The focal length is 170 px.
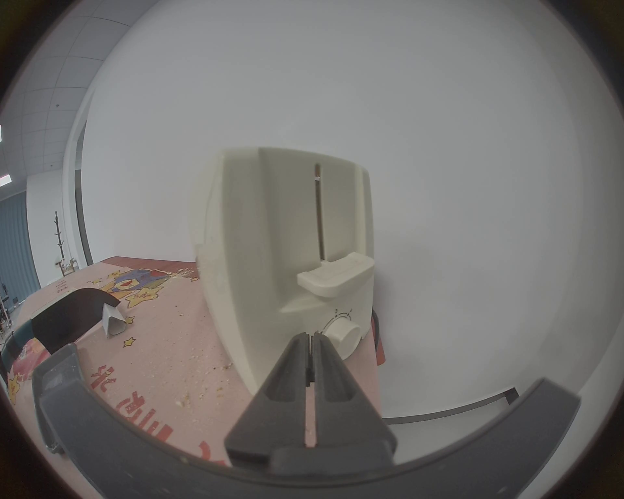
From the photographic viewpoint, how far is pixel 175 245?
420 millimetres

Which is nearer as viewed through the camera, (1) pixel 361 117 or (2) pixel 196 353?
(2) pixel 196 353

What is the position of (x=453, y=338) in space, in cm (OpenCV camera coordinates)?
(36.4, 22.9, 32.0)

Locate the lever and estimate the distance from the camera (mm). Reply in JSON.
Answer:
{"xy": [334, 273], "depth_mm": 91}

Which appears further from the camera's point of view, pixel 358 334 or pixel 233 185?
pixel 358 334

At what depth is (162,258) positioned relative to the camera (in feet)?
1.485

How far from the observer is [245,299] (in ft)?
0.237

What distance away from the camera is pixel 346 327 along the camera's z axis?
10.3cm

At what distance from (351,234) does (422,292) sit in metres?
0.299

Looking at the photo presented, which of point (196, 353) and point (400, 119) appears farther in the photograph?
point (400, 119)

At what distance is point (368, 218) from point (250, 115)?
0.351 metres

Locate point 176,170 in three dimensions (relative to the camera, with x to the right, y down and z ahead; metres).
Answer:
(-0.369, -0.217, 0.356)

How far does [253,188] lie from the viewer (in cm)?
6.9

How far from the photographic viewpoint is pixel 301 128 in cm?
27.7

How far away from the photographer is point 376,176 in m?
0.274

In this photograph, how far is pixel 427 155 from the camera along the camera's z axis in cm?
24.1

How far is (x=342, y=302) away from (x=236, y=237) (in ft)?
0.258

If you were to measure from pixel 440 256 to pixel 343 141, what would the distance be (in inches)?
11.28
